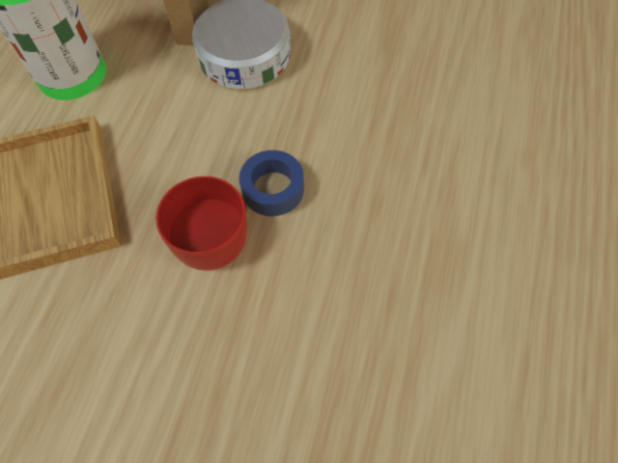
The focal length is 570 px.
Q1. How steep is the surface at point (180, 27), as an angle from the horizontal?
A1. Approx. 90 degrees.

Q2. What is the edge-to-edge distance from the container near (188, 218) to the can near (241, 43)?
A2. Approx. 11cm.

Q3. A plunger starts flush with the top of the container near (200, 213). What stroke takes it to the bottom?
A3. Approx. 3cm.

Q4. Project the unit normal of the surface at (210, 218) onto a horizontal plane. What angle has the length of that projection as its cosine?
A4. Approx. 90 degrees.

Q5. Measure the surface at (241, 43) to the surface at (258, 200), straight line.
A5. Approx. 15cm.

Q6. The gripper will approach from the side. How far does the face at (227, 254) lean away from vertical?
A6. Approx. 4 degrees.

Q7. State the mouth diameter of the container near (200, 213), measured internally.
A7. Approx. 6cm.

